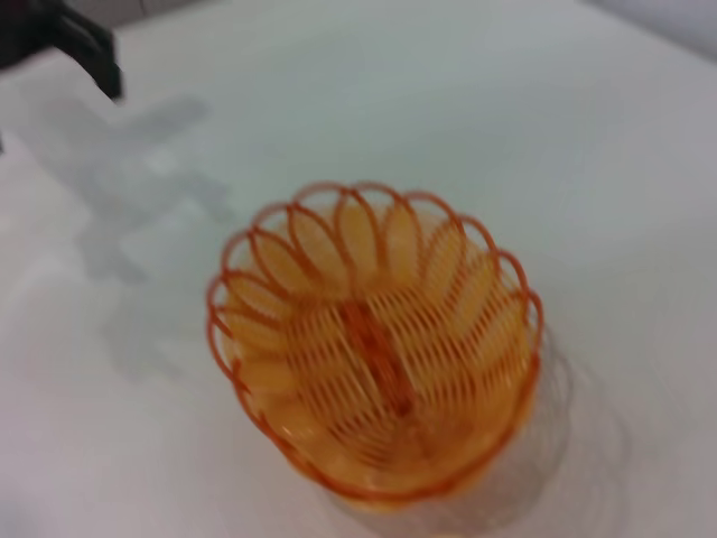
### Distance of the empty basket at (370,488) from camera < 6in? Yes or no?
no

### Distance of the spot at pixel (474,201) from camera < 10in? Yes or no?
no

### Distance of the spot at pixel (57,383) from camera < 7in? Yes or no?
no

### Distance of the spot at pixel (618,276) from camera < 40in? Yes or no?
yes

